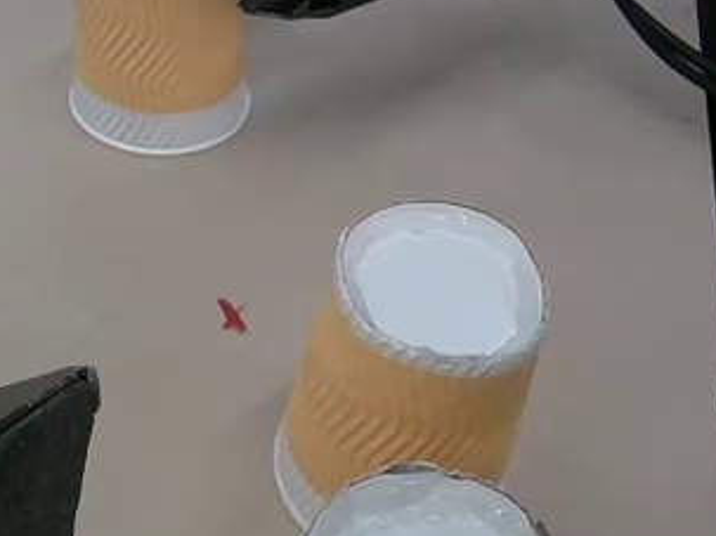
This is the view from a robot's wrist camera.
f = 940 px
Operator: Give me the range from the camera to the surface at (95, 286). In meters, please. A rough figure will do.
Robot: 0.31 m
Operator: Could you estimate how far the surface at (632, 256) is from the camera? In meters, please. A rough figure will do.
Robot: 0.35 m
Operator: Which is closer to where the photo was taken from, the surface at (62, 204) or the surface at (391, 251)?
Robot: the surface at (391, 251)
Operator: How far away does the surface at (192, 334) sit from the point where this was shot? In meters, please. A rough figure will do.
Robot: 0.30 m
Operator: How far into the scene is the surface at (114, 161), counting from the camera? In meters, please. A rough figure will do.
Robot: 0.35 m
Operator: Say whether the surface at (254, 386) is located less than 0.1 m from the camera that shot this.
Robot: nope
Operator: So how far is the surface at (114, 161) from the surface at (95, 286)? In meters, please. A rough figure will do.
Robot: 0.06 m
